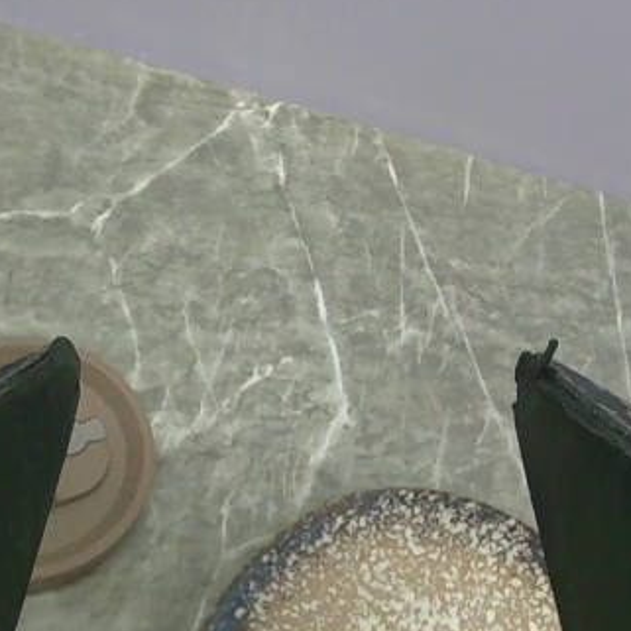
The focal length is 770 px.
To avoid the round tan lid at x=111, y=464, the gripper should sidestep right.
As viewed by the camera, the speckled round plate at x=394, y=618 sits, relative to the gripper fingers, on the right.
The speckled round plate at x=394, y=618 is the target; the vertical direction the round tan lid at x=111, y=464 needs to travel in the image is down.
